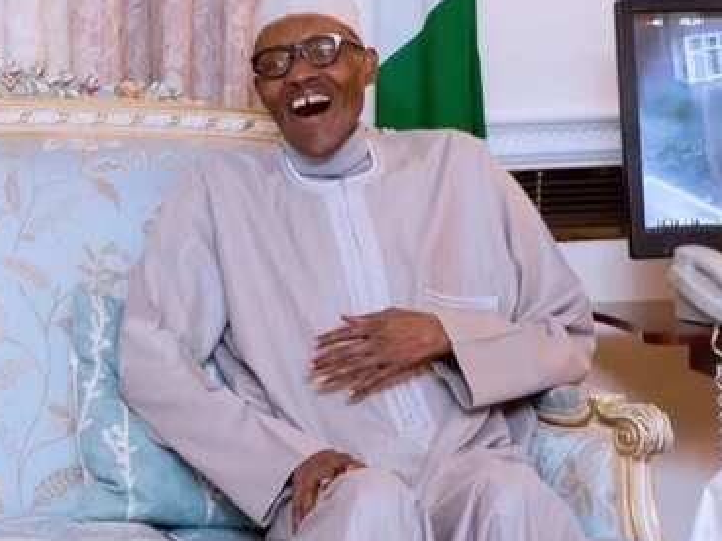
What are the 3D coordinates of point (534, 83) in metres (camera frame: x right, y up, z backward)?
(0.41, 0.45, -5.11)

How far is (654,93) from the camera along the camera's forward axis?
15.3 ft

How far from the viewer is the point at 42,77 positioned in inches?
165

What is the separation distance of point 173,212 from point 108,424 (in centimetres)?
41

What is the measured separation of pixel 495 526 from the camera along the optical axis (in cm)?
350

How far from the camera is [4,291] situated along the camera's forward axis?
4.00 meters

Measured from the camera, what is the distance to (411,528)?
3.47 metres

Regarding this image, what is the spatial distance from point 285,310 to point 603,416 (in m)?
0.62

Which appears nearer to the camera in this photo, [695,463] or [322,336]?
[322,336]

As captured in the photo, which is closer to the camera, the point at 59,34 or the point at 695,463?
the point at 59,34

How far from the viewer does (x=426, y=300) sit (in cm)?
402

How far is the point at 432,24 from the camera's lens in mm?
4788

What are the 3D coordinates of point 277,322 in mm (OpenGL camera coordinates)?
(-154, -96, -3962)

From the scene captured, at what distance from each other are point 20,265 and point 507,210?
0.93 metres

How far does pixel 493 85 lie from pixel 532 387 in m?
1.39

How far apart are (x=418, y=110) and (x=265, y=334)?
3.41 ft

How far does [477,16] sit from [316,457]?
5.56 ft

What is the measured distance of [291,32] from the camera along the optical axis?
4051 mm

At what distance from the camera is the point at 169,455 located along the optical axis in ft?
12.8

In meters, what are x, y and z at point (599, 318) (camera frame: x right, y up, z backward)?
(0.51, -0.10, -4.61)
